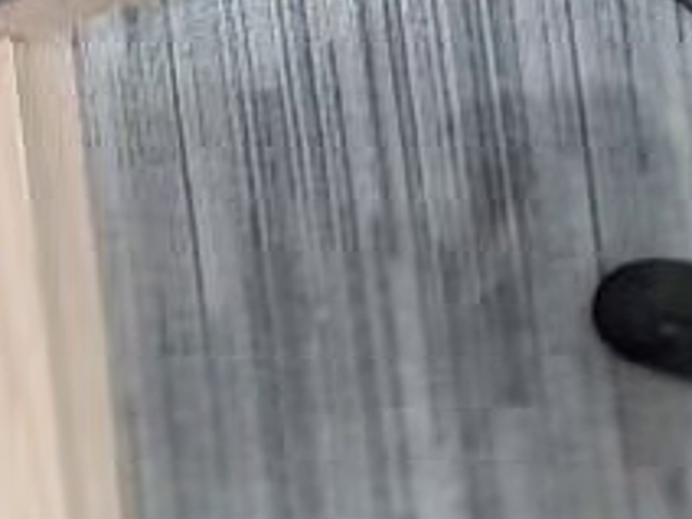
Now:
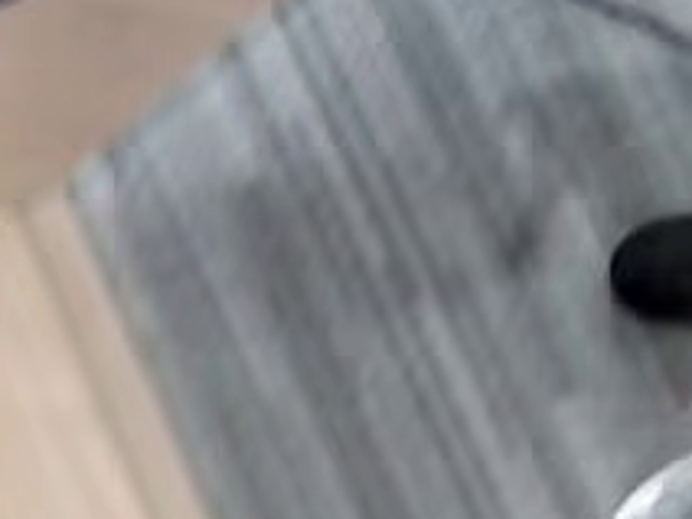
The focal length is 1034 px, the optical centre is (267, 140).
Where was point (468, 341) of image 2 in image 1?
[431, 319]
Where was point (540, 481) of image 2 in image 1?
[456, 475]
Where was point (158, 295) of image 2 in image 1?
[132, 180]
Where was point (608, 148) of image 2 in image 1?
[634, 174]
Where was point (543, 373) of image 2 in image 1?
[493, 372]
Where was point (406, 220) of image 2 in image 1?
[408, 182]
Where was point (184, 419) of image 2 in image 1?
[119, 310]
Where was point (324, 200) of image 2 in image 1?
[332, 138]
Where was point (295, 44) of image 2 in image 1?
out of view
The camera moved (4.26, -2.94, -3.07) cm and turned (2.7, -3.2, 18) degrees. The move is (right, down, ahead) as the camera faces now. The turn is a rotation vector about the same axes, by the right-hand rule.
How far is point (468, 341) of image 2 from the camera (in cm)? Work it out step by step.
In image 1: (431, 319)
Lens distortion: small
Without the rotation = (431, 319) rotated by (-2.7, 3.2, -18) degrees = (548, 301)
Disparity in x = 548 - 468 = 80 px
Pixels from centre = 548 - 267 = 281 px
Depth = (focal length * move right - pixels from centre * move ahead) / disparity = (1034 * 4.26 - 281 * (-3.07)) / 80 = (4404.84 - (-862.67)) / 80 = 5267.51 / 80 = 65.8 cm
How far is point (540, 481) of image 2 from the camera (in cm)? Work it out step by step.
In image 1: (456, 475)
Lens distortion: small
Without the rotation = (456, 475) rotated by (-2.7, 3.2, -18) degrees = (624, 448)
Disparity in x = 624 - 540 = 84 px
Pixels from centre = 624 - 267 = 357 px
Depth = (focal length * move right - pixels from centre * move ahead) / disparity = (1034 * 4.26 - 357 * (-3.07)) / 84 = (4404.84 - (-1095.99)) / 84 = 5500.83 / 84 = 65.5 cm
